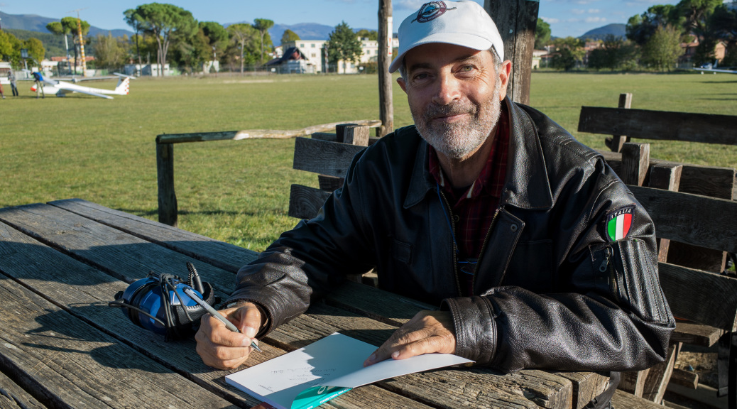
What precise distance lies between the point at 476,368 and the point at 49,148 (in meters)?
15.0

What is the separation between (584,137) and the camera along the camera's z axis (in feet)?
44.6

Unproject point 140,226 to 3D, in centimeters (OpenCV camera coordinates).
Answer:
(-123, 12, 302)

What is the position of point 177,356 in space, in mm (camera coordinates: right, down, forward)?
(-536, 428, 1571)

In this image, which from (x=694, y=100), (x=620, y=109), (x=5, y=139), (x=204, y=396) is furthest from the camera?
(x=694, y=100)

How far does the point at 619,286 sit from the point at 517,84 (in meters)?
2.34

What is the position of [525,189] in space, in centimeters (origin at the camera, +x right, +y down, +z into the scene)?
(49, -5, 174)

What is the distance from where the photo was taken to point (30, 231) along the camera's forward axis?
115 inches

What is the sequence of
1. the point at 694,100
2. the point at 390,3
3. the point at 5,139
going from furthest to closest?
the point at 694,100 → the point at 5,139 → the point at 390,3

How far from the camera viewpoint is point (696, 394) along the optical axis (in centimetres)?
325

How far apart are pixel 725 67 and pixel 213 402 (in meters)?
89.4

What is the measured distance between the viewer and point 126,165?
1143 cm

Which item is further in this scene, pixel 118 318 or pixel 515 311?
pixel 118 318

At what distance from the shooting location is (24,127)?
1859 cm

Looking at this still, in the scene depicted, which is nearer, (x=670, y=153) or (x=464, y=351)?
(x=464, y=351)

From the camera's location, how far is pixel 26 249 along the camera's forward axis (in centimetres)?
262

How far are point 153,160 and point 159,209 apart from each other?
659cm

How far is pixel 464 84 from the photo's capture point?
6.47ft

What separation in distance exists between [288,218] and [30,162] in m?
7.94

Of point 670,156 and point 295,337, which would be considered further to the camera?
point 670,156

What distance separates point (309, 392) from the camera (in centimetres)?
130

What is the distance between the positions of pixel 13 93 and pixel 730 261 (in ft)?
145

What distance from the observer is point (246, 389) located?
1352mm
